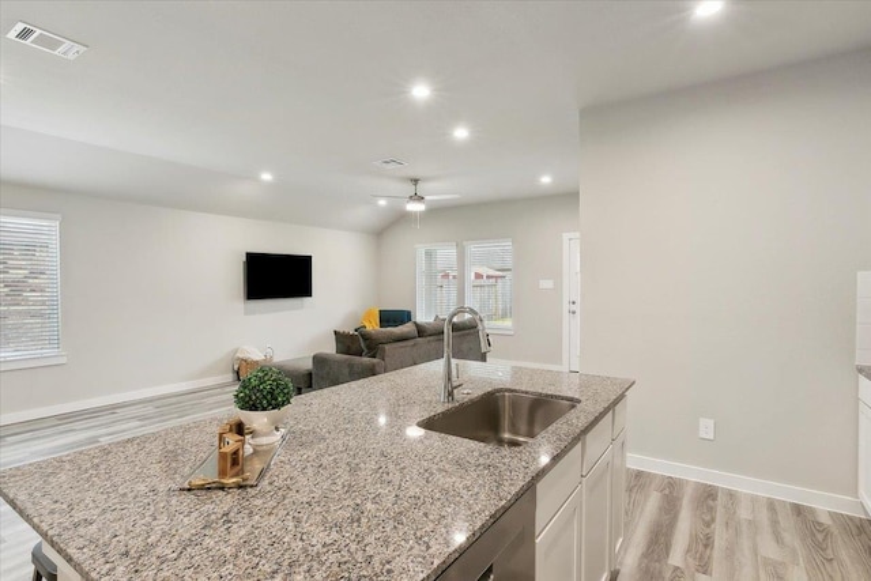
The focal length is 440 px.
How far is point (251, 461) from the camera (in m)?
1.10
